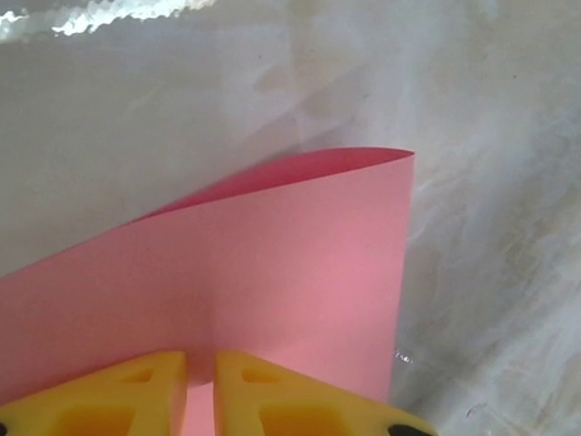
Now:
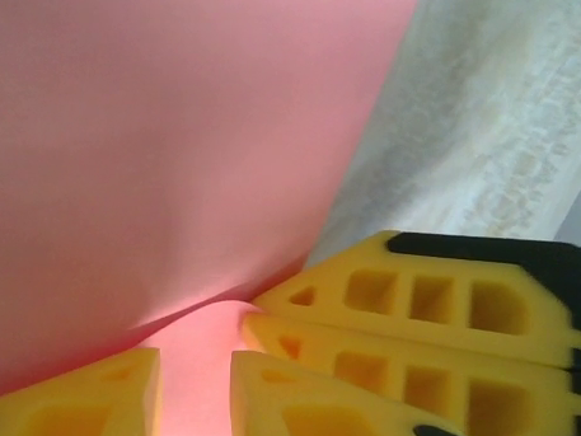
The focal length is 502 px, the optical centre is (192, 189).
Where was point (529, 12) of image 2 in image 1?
out of view
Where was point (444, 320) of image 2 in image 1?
out of view
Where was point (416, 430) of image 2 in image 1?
on the gripper
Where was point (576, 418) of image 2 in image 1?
out of view
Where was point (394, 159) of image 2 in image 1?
[460, 339]
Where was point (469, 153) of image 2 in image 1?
[566, 285]
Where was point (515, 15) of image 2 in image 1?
out of view
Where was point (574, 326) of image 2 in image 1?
out of view
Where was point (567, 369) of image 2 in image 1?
out of view
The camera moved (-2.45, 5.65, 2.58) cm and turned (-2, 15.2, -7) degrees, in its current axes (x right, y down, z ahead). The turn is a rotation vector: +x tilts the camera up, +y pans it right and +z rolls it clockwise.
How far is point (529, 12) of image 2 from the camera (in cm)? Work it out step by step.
Match in image 1: out of view, so can't triangulate
Depth: about 16.5 cm
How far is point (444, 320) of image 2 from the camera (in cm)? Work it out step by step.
Match in image 1: out of view, so can't triangulate
Depth: about 9.1 cm
